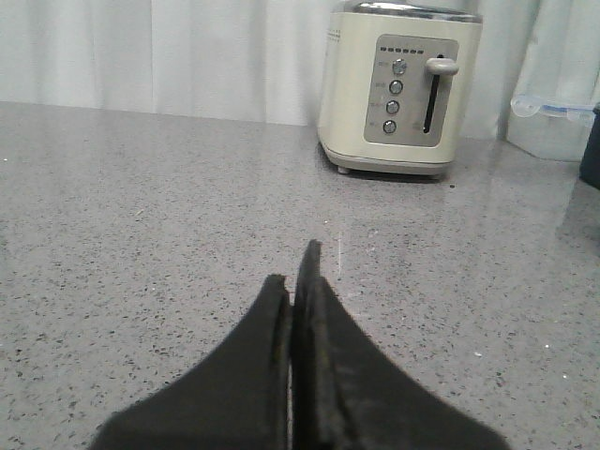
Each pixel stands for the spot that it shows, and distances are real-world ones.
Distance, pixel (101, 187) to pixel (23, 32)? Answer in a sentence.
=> They're about 41.9 cm apart.
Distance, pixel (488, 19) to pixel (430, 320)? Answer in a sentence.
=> They're about 58.2 cm apart.
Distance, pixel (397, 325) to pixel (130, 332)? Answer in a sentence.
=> They're about 14.9 cm apart.
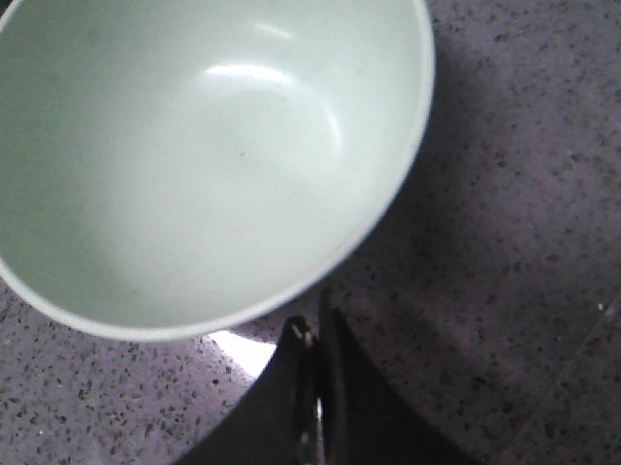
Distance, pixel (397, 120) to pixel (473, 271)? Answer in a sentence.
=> They're about 5.2 cm apart.
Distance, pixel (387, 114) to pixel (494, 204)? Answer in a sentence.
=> They're about 4.5 cm apart.
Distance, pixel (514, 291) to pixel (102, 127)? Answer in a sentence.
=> They're about 14.3 cm apart.
